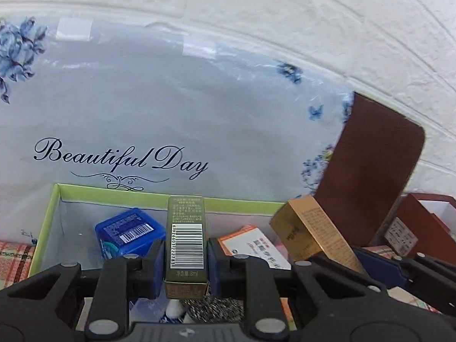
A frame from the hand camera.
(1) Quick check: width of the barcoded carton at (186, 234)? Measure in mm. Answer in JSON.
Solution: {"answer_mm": 21}
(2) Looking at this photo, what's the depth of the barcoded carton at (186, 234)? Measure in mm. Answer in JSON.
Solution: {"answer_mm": 147}
